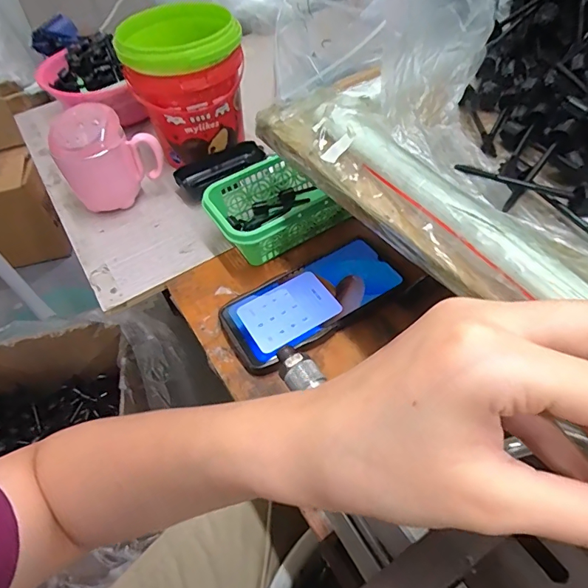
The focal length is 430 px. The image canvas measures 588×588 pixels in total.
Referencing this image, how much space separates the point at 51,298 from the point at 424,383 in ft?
4.712

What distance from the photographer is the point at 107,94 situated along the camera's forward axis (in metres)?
0.560

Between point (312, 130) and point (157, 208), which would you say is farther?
point (157, 208)

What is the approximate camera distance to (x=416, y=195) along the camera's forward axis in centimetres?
26.4

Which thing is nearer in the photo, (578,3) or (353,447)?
(353,447)

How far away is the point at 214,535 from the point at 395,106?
16.30 inches

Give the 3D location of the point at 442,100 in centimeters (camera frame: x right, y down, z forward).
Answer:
(10.0, -13.1, 29.0)

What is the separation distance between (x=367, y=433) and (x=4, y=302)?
1628 mm

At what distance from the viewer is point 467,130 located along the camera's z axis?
31.5 centimetres

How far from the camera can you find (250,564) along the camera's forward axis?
42.2cm

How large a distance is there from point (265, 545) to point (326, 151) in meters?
0.377

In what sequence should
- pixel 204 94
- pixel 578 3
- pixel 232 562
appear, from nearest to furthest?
pixel 578 3 → pixel 232 562 → pixel 204 94

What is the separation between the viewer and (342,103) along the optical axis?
1.091 ft

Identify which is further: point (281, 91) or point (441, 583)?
point (281, 91)

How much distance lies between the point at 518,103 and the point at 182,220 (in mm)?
348

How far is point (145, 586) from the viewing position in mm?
399

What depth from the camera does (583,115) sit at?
10.58 inches

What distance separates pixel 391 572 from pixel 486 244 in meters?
0.164

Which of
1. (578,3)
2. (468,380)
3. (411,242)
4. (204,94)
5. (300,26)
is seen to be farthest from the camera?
(300,26)

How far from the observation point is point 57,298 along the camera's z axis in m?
1.334

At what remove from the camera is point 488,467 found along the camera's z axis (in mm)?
123

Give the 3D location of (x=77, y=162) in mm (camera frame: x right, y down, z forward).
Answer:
(-231, -140, 454)

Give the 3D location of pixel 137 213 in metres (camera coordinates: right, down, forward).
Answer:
(-0.185, -0.095, 0.508)
